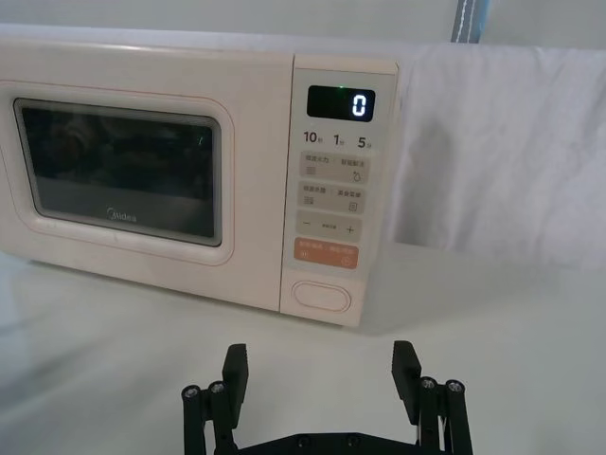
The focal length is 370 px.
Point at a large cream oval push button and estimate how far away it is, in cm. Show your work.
Location: (312, 294)
Opposite edges: (293, 290), (349, 301)
Size in pixels = sqrt((349 - 293)**2 + (301 - 290)**2) = 57 px
Physical size ~ 5.6 cm
Depth = focal length * physical size / size in pixels = 370 * 5.6 / 57 = 36.4 cm
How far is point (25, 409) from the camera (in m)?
0.269
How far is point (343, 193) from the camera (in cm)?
31.9
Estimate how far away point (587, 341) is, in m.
0.395
